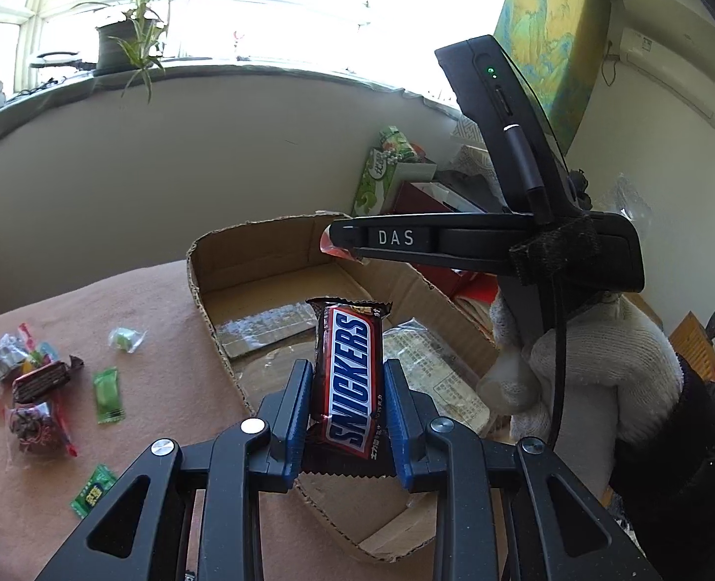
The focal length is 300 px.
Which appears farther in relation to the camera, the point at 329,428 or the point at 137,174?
the point at 137,174

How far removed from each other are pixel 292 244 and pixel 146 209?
0.497m

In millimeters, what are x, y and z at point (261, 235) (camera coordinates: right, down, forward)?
(-88, -50, 265)

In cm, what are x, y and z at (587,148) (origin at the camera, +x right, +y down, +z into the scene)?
(160.9, -98.1, 148.6)

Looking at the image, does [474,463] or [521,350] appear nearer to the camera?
[474,463]

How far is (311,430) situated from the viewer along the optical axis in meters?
0.097

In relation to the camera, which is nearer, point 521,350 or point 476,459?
point 476,459

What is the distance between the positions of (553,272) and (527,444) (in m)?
0.051

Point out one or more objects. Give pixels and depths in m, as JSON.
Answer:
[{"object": "pink tabletop", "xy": [156, 406], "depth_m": 0.173}, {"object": "open cardboard box", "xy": [255, 258], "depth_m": 0.274}]

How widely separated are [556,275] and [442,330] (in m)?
0.168

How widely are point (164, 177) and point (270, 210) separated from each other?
12.16 inches

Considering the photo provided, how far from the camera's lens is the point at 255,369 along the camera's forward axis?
0.714ft

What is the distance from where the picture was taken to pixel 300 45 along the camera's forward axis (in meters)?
1.078

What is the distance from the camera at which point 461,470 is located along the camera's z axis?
0.062 meters

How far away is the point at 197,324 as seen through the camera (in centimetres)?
23.6

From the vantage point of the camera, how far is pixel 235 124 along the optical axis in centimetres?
55.6

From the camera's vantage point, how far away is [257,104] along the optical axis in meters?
0.555

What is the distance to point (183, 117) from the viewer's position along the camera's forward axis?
18.62 inches
